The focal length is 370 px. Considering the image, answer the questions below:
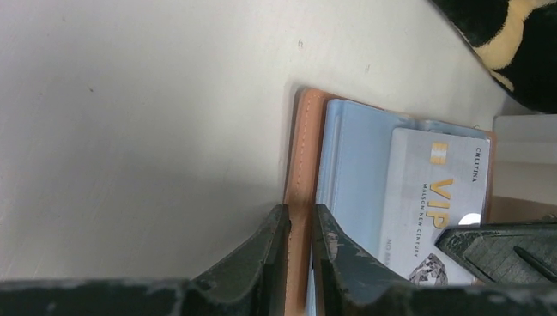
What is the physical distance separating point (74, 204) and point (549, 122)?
27.7 centimetres

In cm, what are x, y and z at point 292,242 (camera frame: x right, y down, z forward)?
(0.6, 3.5, 15.2)

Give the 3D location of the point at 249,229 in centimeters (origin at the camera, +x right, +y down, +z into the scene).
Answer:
(-1.1, 2.8, 14.3)

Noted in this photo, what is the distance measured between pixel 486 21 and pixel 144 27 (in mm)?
197

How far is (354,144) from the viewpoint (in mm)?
162

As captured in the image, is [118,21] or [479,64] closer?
[118,21]

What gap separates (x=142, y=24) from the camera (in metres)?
0.116

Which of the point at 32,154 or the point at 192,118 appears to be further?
the point at 192,118

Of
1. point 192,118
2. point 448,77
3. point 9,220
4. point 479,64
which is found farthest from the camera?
point 479,64

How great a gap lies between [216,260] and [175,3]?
0.289ft

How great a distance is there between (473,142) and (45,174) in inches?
7.12

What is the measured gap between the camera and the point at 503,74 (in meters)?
0.252

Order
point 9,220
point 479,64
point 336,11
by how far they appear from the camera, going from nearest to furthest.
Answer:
point 9,220 → point 336,11 → point 479,64

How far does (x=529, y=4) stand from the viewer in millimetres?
230

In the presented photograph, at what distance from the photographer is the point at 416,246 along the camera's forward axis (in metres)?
0.183

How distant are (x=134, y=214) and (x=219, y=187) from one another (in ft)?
0.097

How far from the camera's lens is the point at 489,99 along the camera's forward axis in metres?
0.263

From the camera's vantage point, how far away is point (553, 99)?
0.300 m

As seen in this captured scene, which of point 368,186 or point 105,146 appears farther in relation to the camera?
point 368,186

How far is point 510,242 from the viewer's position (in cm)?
17.7

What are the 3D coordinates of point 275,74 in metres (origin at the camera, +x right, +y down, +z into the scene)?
(-0.001, -0.033, 0.147)

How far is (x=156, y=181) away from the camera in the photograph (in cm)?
12.1

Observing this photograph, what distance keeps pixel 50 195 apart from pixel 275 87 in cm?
8.4
